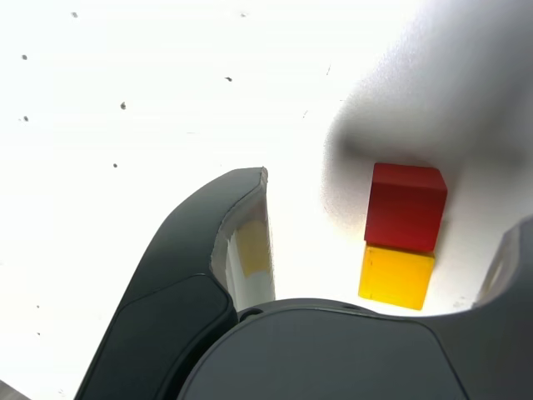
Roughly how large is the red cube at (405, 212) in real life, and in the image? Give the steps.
Physical span ≈ 5.4 cm
Opposite edges: (400, 248), (412, 165)
Span in the image = √((412 - 400)² + (248 - 165)²) = 84 px
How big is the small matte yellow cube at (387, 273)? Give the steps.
Physical span ≈ 3.9 cm
Opposite edges: (363, 269), (428, 282)
Span in the image = √((428 - 363)² + (282 - 269)²) = 66 px
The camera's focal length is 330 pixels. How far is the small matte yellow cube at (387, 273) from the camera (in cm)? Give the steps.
Depth = focal length · physical span / span in the image = 330 · 3.9 / 66 = 19.5 cm
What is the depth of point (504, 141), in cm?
19.0
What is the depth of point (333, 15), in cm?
19.6
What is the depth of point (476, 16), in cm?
17.3
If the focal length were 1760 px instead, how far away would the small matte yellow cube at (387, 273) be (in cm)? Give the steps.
Depth = focal length · physical span / span in the image = 1760 · 3.9 / 66 = 104.0 cm
